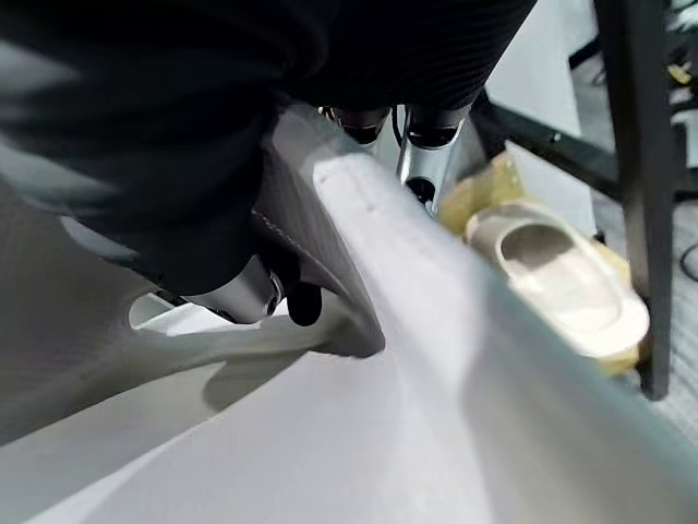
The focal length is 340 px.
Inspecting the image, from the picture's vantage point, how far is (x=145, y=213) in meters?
0.059

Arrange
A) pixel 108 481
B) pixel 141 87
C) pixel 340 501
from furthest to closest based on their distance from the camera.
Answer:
pixel 108 481
pixel 340 501
pixel 141 87

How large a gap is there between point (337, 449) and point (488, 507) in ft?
0.118

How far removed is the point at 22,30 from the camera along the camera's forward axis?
0.125 feet

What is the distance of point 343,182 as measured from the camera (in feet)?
0.208

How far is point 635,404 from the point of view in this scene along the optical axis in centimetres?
4.8

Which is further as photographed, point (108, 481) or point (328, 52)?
point (108, 481)

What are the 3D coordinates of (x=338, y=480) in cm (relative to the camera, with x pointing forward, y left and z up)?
(7.1, -0.1, -4.2)

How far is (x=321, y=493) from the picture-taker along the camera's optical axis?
71 mm

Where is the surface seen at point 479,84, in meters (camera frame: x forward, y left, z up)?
(0.081, -0.034, 0.045)

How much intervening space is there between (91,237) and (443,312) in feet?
0.207

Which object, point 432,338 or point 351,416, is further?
point 351,416

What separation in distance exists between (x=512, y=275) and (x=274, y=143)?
1.422 feet

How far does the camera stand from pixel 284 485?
0.076 metres

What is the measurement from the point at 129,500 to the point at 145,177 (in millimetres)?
80

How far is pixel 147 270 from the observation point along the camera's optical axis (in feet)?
0.229

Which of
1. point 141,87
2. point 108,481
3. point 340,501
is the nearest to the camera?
point 141,87

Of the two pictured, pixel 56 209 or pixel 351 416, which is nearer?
pixel 56 209

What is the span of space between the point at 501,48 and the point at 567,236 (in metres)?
0.408

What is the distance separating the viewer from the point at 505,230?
418 mm

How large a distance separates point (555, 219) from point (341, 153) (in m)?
0.441

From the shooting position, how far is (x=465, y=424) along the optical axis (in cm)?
5.1

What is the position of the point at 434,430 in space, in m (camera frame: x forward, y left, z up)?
(0.058, -0.017, -0.026)
